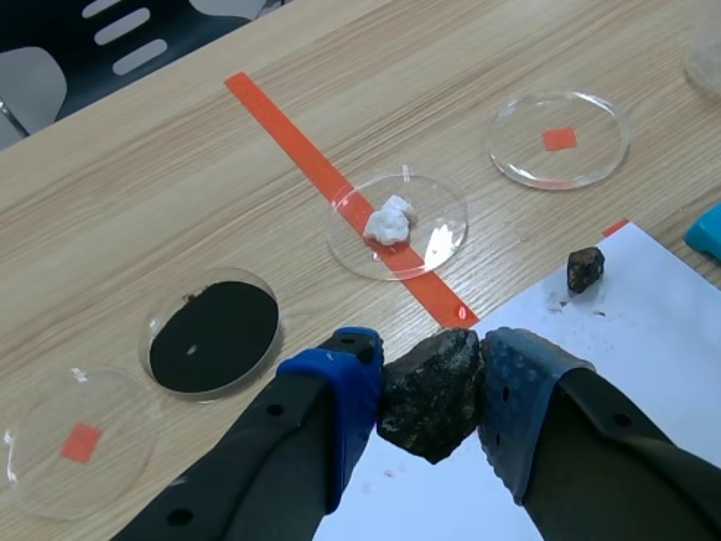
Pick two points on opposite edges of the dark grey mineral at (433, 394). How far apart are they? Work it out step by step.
Real size ≈ 2.2 cm
Edge pixels: (385, 389), (477, 399)
Apparent size = sqrt((477 - 385)^2 + (399 - 389)^2) = 93 px
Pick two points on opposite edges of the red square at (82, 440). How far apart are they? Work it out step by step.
Real size ≈ 2.1 cm
Edge pixels: (73, 460), (90, 425)
Apparent size = sqrt((90 - 73)^2 + (460 - 425)^2) = 39 px
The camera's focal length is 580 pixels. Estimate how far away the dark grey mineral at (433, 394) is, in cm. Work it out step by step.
Distance from the camera = focal length * real size / apparent size = 580 * 2.2 / 93 = 13.7 cm
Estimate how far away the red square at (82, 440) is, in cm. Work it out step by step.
Distance from the camera = focal length * real size / apparent size = 580 * 2.1 / 39 = 31.2 cm
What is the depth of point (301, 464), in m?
0.104
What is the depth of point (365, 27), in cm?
48.8
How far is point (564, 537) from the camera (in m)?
0.110
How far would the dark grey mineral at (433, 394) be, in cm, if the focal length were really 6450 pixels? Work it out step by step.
Distance from the camera = focal length * real size / apparent size = 6450 * 2.2 / 93 = 152.6 cm
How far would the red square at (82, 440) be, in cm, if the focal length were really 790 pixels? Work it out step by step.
Distance from the camera = focal length * real size / apparent size = 790 * 2.1 / 39 = 42.5 cm
